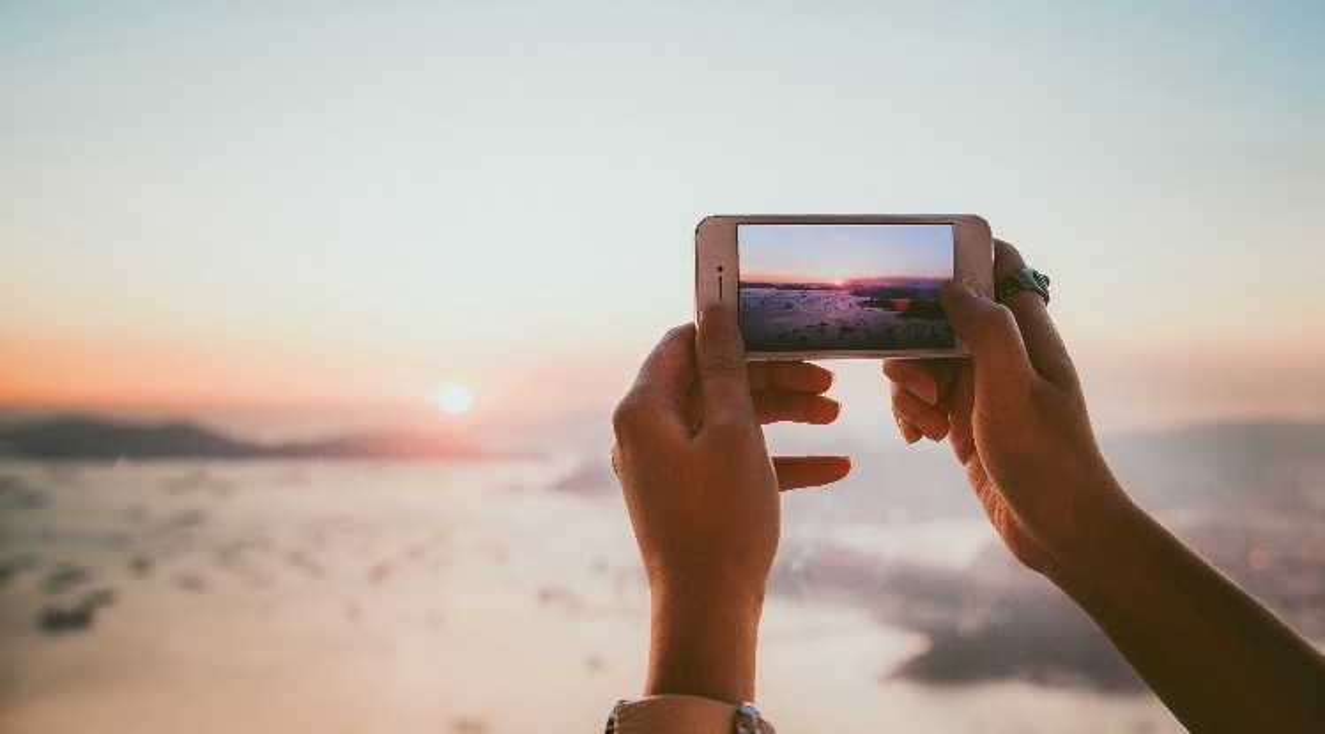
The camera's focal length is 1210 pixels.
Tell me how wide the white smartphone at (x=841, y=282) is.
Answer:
Approximately 0.057 metres
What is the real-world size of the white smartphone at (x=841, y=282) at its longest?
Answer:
Approximately 0.123 metres
